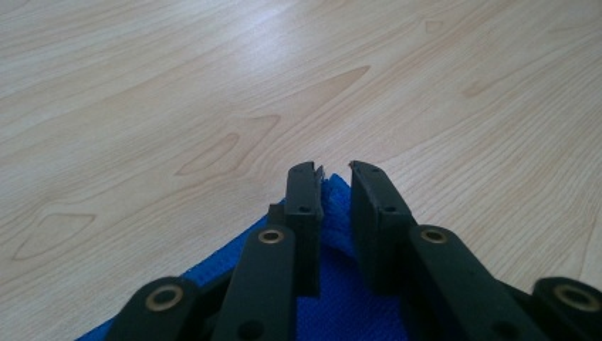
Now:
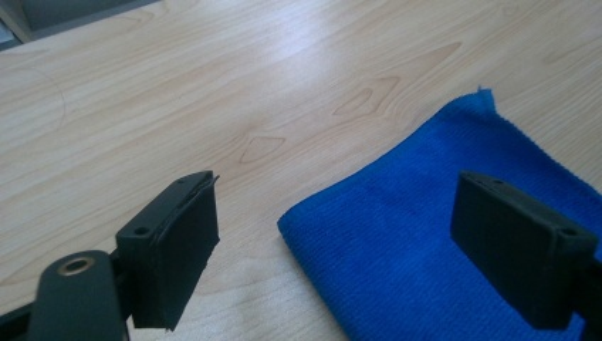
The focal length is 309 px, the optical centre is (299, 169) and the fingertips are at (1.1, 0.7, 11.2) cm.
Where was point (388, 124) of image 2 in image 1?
[250, 188]
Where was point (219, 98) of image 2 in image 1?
[13, 151]
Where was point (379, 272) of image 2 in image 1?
out of view
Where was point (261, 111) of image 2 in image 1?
[72, 171]
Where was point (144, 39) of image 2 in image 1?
out of view
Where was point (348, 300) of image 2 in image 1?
out of view
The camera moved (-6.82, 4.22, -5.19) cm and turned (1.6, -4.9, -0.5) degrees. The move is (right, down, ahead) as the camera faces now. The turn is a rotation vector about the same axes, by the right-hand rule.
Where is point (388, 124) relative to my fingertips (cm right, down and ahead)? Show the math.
Same point in image 1: (250, 188)
Lens distortion: small
Without the rotation = (250, 188) rotated by (-1.6, 4.9, 0.5) degrees = (277, 196)
Parallax in x = 277 − 388 = -111 px
Pixels from centre = 277 − 299 = -22 px
Depth = (focal length × move right − pixels from centre × move ahead) ÷ parallax = (309 × (-6.82) − (-22) × (-5.19)) ÷ (-111) = (-2107.38 − 114.18) ÷ (-111) = -2221.56 ÷ (-111) = 20.0 cm
Right of the camera = (x − centre x) × depth ÷ focal length = (388 − 299) × 20.0 ÷ 309 = 5.8 cm
Down from the camera = (y − centre y) × depth ÷ focal length = (124 − 169) × 20.0 ÷ 309 = -2.9 cm
From the fingertips = (right, down, depth) − fingertips = (5.8, -2.9, 20.0) − (1.1, 0.7, 11.2) = (4.7, -3.6, 8.8) cm
Between the fingers? no
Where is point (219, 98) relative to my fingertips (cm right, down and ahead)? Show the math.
Same point in image 1: (13, 151)
Lens distortion: small
Without the rotation = (13, 151) rotated by (-1.6, 4.9, 0.5) degrees = (59, 158)
Parallax in x = 59 − 219 = -160 px
Pixels from centre = 59 − 299 = -240 px
Depth = (focal length × move right − pixels from centre × move ahead) ÷ parallax = (309 × (-6.82) − (-240) × (-5.19)) ÷ (-160) = (-2107.38 − 1245.6) ÷ (-160) = -3352.98 ÷ (-160) = 21.0 cm
Right of the camera = (x − centre x) × depth ÷ focal length = (219 − 299) × 21.0 ÷ 309 = -5.4 cm
Down from the camera = (y − centre y) × depth ÷ focal length = (98 − 169) × 21.0 ÷ 309 = -4.8 cm
From the fingertips = (right, down, depth) − fingertips = (-5.4, -4.8, 21.0) − (1.1, 0.7, 11.2) = (-6.5, -5.5, 9.8) cm
Between the fingers? no
